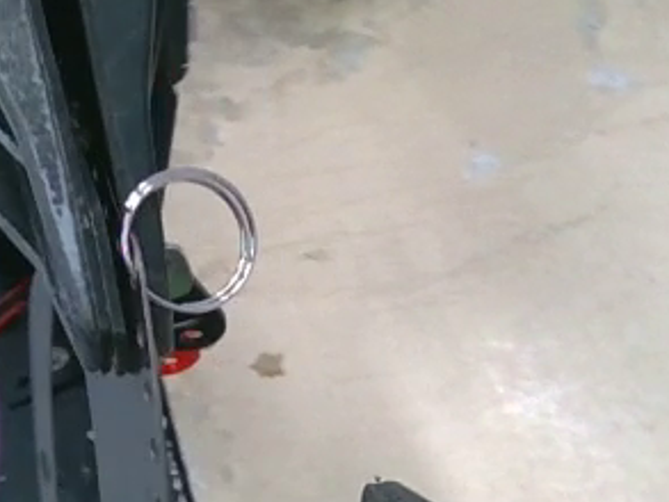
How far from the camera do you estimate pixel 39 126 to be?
160 millimetres

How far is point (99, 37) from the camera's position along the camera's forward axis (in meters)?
0.17

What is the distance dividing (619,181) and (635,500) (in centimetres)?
14.4

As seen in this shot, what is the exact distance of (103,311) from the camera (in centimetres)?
16.2

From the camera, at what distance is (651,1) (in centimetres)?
50.9

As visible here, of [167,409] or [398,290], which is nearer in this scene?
[167,409]

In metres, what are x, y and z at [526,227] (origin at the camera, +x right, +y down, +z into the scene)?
(0.082, -0.010, 0.465)

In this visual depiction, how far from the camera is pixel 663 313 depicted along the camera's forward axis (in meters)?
0.42

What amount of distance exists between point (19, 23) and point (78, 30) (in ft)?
0.04

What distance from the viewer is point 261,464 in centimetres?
44.2

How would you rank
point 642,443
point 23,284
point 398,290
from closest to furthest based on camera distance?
point 642,443
point 398,290
point 23,284

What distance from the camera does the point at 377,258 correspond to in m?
0.48

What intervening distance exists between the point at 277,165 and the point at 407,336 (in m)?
0.13

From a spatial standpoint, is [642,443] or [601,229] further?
[601,229]

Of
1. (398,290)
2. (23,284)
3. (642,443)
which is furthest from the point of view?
(23,284)

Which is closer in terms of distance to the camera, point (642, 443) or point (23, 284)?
point (642, 443)

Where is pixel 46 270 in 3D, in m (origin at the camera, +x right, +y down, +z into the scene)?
(-0.052, 0.003, 0.173)

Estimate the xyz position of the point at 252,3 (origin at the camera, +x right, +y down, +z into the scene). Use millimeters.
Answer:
(-51, -149, 602)

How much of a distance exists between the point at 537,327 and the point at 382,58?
18.3cm

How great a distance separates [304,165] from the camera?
52.4cm

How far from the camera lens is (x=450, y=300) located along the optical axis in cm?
45.7

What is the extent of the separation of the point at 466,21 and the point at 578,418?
226 millimetres

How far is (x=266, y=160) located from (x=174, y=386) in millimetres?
134
